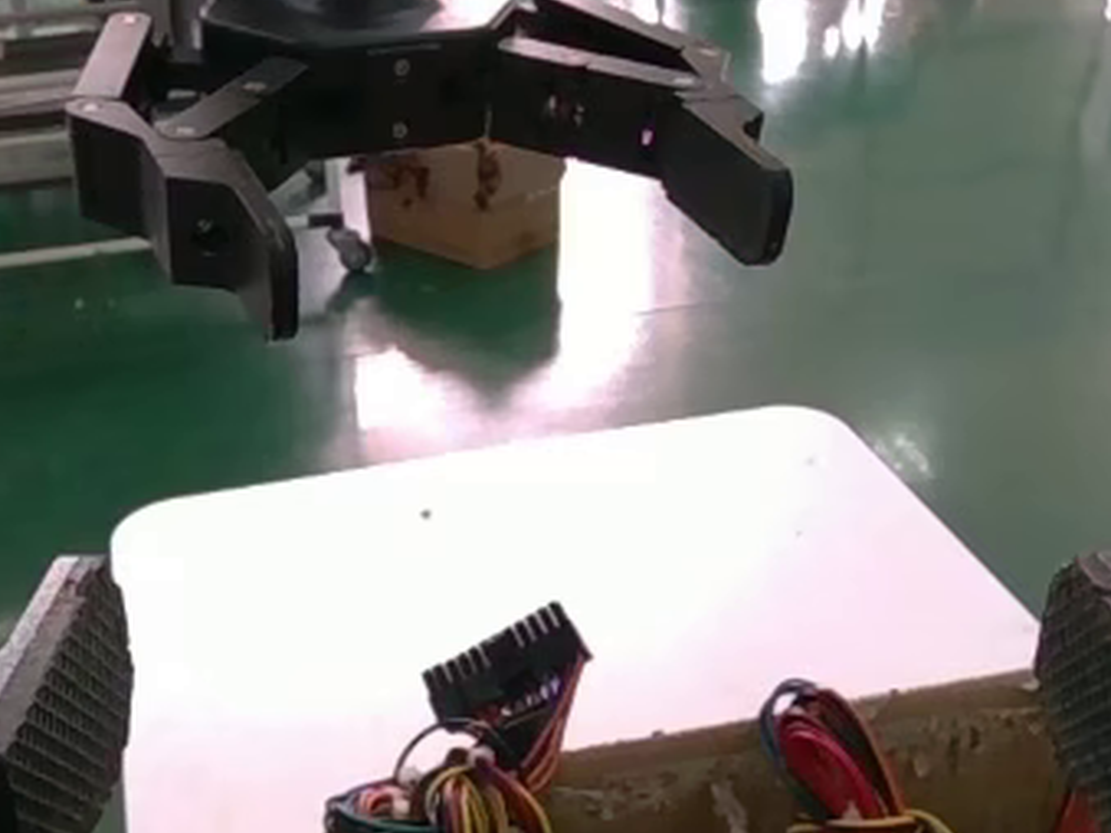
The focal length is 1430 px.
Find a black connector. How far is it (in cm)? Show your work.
Pixel: (486, 683)
Edge pixels: (433, 712), (578, 634)
Size in pixels = √((578 - 433)² + (712 - 634)²) = 165 px
True size ≈ 5.0 cm
Distance from the camera = focal length × true size / size in pixels = 1430 × 5.0 / 165 = 43.3 cm
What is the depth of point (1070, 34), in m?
4.249
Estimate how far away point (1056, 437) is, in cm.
243.9
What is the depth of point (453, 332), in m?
2.858
